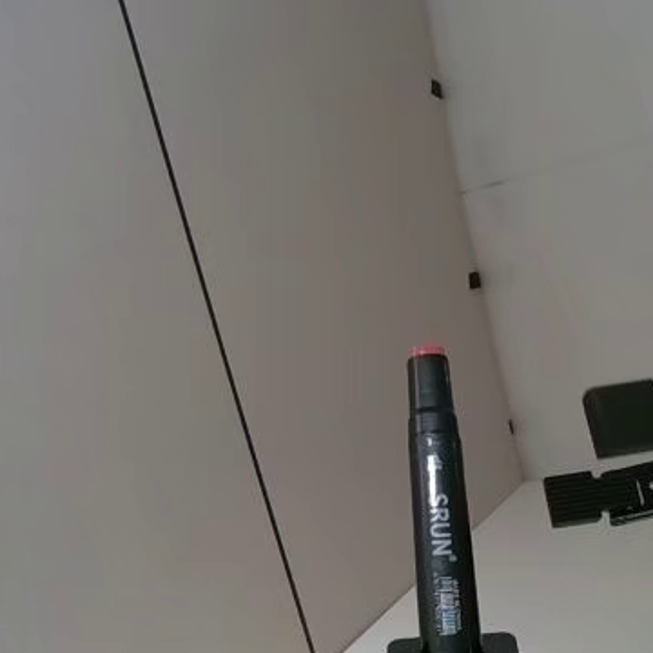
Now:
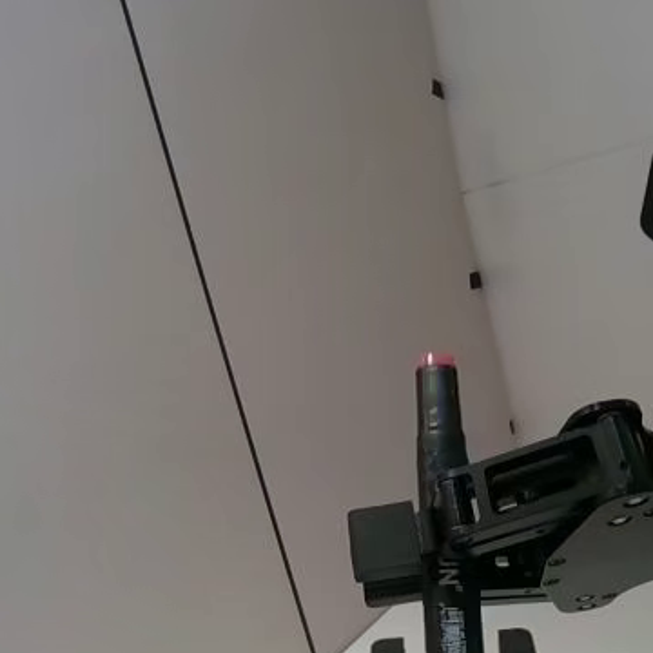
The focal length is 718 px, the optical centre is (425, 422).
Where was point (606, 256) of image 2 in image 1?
[605, 256]
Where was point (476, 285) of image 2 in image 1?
[475, 285]
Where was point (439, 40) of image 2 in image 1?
[438, 40]
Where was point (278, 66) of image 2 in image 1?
[276, 67]
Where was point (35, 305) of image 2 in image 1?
[33, 307]
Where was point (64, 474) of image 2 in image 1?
[63, 475]
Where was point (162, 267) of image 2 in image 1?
[160, 268]
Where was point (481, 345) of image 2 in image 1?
[480, 345]
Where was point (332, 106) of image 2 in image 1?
[331, 106]
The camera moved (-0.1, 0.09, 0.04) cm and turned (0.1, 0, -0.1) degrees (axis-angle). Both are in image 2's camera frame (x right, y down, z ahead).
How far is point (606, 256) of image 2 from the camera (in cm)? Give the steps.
In image 1: (605, 256)
Lens distortion: small
Without the rotation = (605, 256) rotated by (-0.1, 0, 0.1) degrees = (605, 258)
Parallax in y = 258 - 256 = 2 px, too small to triangulate
Depth ≈ 73.1 cm
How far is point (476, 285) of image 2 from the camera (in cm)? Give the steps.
In image 1: (475, 285)
Lens distortion: small
Without the rotation = (475, 285) rotated by (-0.1, 0, 0.1) degrees = (475, 286)
Parallax in x = 475 - 476 = -1 px, too small to triangulate
Depth ≈ 82.3 cm
